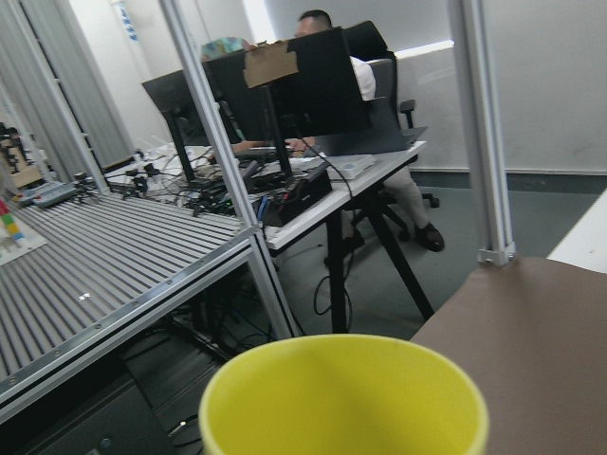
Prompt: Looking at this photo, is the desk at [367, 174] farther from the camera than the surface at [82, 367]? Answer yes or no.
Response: yes

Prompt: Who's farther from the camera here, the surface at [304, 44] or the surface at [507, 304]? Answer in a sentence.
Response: Comparing the surface at [507, 304] and the surface at [304, 44], the more distant object is the surface at [304, 44].

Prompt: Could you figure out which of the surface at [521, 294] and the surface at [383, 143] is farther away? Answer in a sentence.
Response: Of the surface at [521, 294] and the surface at [383, 143], the one with the larger depth is the surface at [383, 143].

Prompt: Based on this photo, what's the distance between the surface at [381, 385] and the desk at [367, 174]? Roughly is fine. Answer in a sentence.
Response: A straight line from the surface at [381, 385] to the desk at [367, 174] would be 1230 millimeters long.

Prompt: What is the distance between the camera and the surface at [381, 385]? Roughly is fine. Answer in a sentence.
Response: The depth of the surface at [381, 385] is 179 millimeters.

